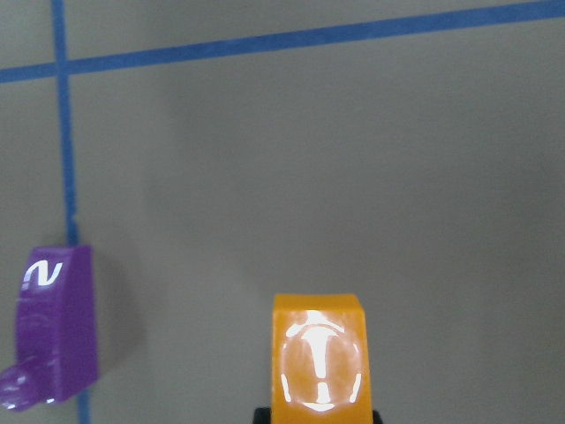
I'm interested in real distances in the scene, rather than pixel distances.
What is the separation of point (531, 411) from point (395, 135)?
6.82 inches

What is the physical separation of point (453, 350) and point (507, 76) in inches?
6.21

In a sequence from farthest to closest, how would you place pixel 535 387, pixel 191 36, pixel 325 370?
pixel 191 36, pixel 535 387, pixel 325 370

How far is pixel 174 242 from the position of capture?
0.888 feet

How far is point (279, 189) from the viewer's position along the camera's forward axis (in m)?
0.255

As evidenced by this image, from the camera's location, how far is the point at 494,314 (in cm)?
23.1

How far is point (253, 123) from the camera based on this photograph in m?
0.257

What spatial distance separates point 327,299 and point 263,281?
11.8cm

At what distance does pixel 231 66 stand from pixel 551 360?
0.834 ft

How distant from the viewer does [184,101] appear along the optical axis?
10.50 inches

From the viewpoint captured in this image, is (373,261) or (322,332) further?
(373,261)

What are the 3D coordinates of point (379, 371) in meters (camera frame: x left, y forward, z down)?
(-0.057, 0.245, 0.096)

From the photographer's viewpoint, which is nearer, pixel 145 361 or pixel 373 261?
pixel 373 261

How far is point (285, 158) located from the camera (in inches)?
9.99

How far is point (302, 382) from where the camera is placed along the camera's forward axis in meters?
0.129

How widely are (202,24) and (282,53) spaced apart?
0.185 ft

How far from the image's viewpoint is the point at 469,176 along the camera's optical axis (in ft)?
0.760

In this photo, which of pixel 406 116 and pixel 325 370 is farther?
pixel 406 116

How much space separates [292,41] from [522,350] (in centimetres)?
22.4

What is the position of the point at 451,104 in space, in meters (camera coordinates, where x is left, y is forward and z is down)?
(-0.096, 0.233, -0.060)

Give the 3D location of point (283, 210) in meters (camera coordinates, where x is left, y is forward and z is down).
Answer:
(0.000, 0.255, 0.000)

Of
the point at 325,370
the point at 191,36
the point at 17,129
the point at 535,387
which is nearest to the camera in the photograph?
the point at 325,370

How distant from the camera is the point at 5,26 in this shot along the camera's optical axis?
0.964 feet
